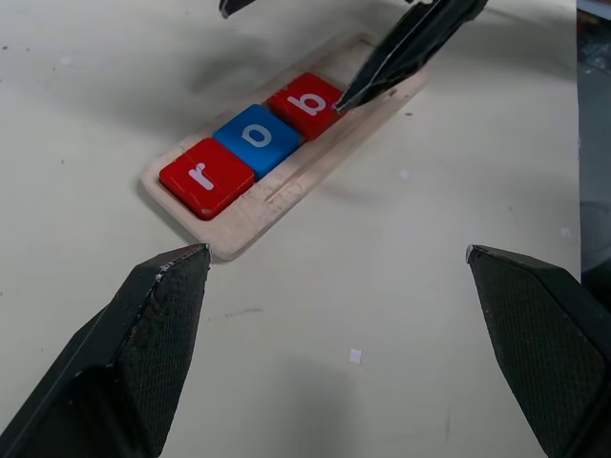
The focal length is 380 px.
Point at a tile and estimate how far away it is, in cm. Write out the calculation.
Location: (206, 178)
Endpoints: (180, 199), (233, 155)
Size in pixels = sqrt((233 - 180)^2 + (199 - 155)^2) = 69 px
True size ≈ 3.2 cm
Distance = focal length * true size / size in pixels = 380 * 3.2 / 69 = 17.6 cm
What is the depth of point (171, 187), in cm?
16.6
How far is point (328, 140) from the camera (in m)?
0.196
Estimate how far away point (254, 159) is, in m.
0.178
